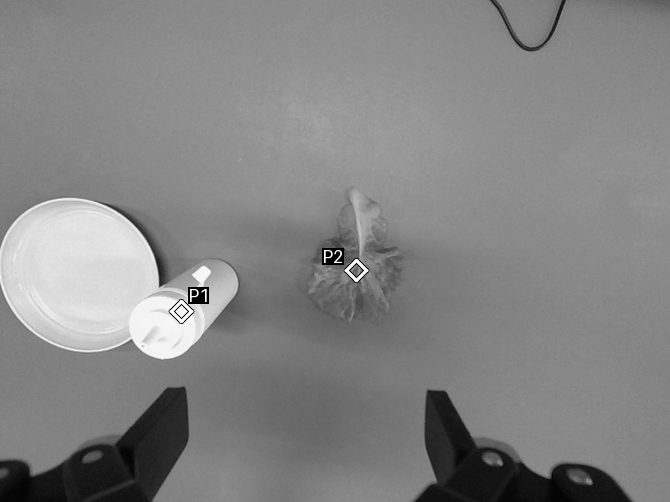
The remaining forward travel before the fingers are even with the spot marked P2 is 348 millimeters.
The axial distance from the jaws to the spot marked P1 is 202 millimeters.
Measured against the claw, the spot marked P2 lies right.
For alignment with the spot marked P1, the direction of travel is left.
